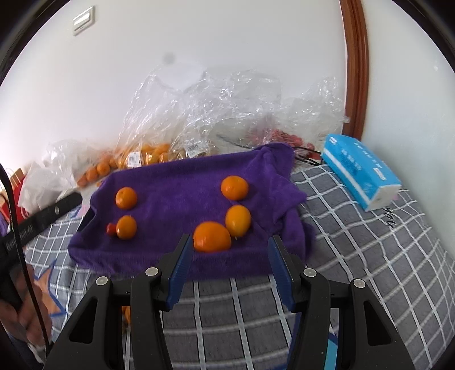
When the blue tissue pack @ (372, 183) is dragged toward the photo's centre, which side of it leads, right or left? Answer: left
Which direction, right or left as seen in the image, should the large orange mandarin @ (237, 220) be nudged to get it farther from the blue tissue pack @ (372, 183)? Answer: left
